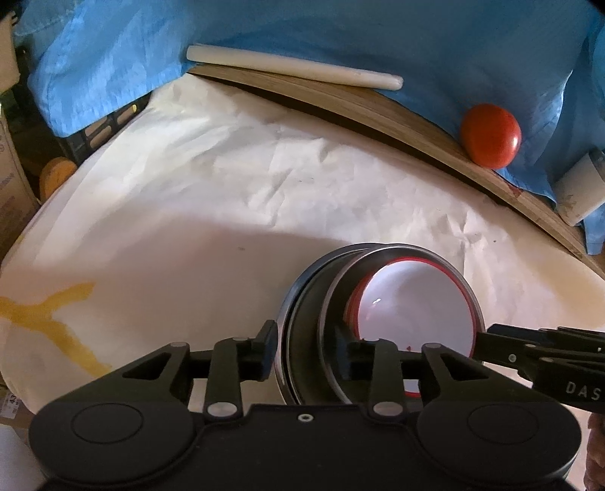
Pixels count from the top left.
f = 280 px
**Question:** depth check: point (385,113) vs point (68,332), which is farther
**Answer:** point (385,113)

**Question:** How far into the scene is point (385,148), counting from the camera? Report lengths in inches. Roughly is fine.
**Answer:** 12

**Question:** Point (161,260) or point (317,323), farther from camera?
**Answer:** point (161,260)

**Question:** Estimate depth: point (228,251). Report lengths in inches. Roughly is fine.
**Answer:** 9

**Question:** Calculate the distance from point (161,260) to point (385,148). Report lengths in inches. Roughly is fine.
**Answer:** 11

